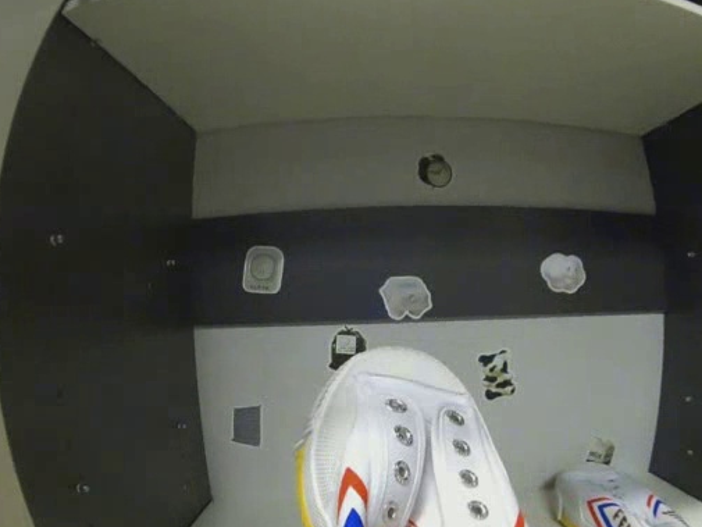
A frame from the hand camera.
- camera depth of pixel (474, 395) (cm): 38.5
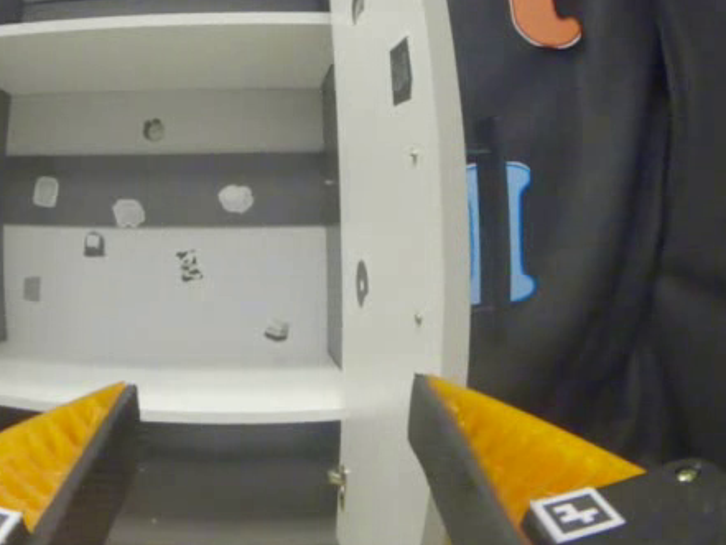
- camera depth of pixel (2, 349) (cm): 64.3
